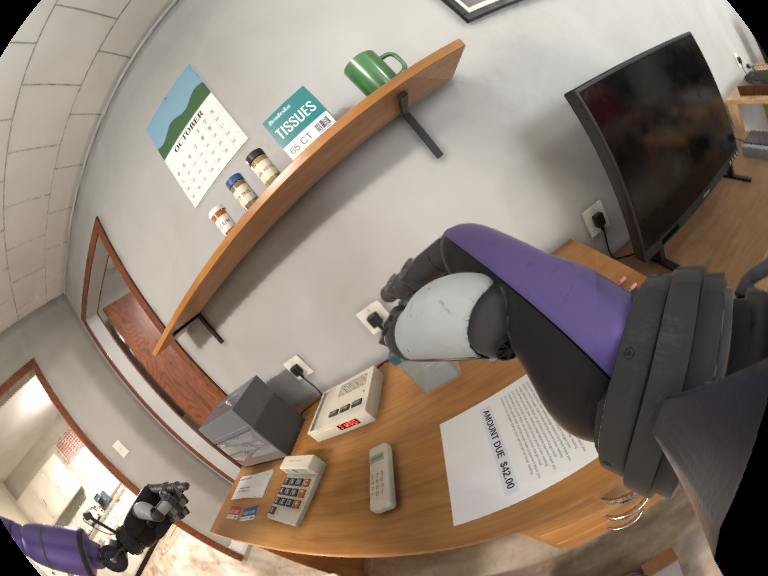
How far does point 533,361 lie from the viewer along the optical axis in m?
0.091

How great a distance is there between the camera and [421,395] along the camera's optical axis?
0.585 m

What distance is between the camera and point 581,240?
0.640m

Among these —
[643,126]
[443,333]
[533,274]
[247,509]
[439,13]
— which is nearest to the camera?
[533,274]

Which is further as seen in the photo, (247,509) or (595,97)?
(247,509)

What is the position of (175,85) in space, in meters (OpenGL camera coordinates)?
(-0.726, 0.705, -0.546)

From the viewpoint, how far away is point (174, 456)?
4.277 feet

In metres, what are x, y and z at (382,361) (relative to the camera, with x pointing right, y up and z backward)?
(-0.005, -0.239, -0.857)

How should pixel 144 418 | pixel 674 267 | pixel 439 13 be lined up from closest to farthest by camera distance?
pixel 674 267
pixel 439 13
pixel 144 418

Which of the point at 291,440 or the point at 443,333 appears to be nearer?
the point at 443,333

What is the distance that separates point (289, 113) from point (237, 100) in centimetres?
35.1

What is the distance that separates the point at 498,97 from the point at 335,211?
535mm

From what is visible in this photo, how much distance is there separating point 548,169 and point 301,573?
2176 mm

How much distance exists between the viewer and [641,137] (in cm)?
33.3

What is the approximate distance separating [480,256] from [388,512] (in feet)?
1.499

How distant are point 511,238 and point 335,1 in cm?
86.5

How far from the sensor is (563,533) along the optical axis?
0.294 metres

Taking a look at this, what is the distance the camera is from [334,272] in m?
0.756

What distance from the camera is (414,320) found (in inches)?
6.13

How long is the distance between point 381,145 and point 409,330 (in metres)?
0.593

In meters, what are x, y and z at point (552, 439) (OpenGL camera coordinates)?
(0.239, -0.215, -0.289)

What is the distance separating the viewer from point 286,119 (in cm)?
44.1

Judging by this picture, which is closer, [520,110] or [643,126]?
[643,126]
